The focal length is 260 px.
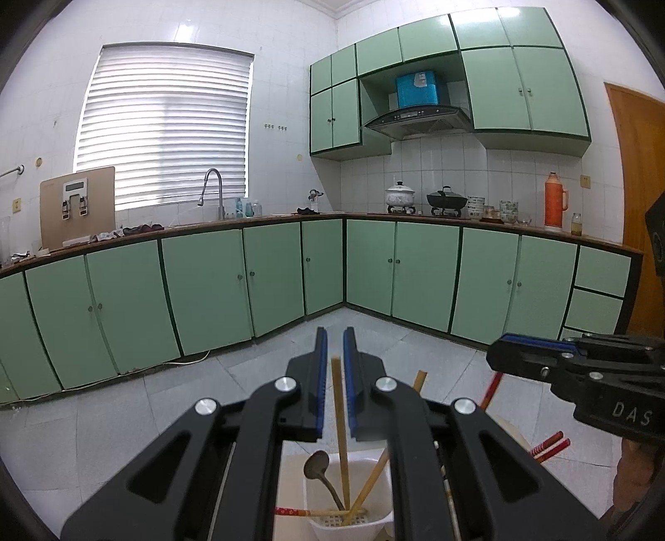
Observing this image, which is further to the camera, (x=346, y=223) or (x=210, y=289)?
(x=346, y=223)

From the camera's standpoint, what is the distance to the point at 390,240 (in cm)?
175.1

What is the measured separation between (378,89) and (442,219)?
146.2cm

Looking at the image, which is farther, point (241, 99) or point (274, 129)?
point (274, 129)

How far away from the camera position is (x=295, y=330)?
1.78 meters

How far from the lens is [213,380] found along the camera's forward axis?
115.9 centimetres

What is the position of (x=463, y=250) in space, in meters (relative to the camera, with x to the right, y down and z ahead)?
(0.761, -0.135, 1.379)

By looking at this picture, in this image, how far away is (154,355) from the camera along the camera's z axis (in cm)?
111.9

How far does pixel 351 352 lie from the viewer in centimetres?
9.9

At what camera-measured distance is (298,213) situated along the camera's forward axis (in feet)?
6.13

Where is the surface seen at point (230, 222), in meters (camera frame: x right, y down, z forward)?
(-0.591, -0.294, 1.362)

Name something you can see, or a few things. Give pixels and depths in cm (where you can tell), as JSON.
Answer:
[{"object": "red-patterned chopstick", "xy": [291, 511]}, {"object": "plain wooden chopstick", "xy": [341, 425]}, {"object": "dark metal spoon", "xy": [318, 466], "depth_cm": 16.7}, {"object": "white plastic utensil holder", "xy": [357, 524]}, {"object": "green-fronted kitchen cabinets", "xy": [200, 291], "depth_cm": 127.2}]

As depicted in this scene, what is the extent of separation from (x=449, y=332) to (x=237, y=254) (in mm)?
1407

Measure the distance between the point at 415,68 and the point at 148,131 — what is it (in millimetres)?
2037

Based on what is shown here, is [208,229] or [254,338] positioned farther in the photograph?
[254,338]

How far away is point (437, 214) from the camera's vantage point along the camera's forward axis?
167.7cm

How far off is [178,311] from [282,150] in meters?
1.63

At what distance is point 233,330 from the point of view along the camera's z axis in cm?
145.0
